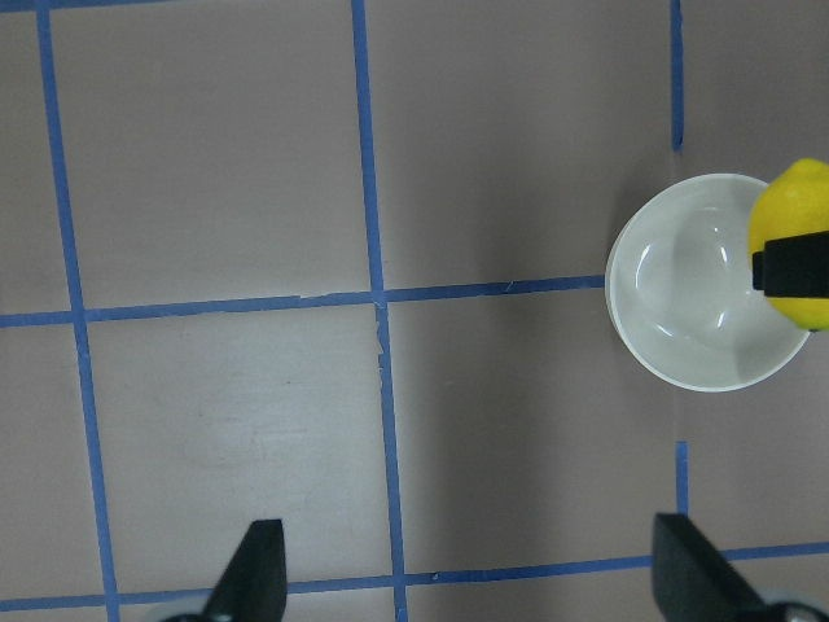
Operator: How far ahead, along the approach direction, is the lemon at (795, 209) from the gripper fingers?
Robot: ~161 millimeters.
Operator: Tell me how much farther the gripper must advance to line up with the bowl at (679, 318).
Robot: ~326 millimeters.
Operator: Give the lateral move that would center the gripper on the lemon at (795, 209).
Robot: Right by 185 millimeters.
Operator: Which way is the bowl at (679, 318) from the gripper, left or right?
Robot: Right.
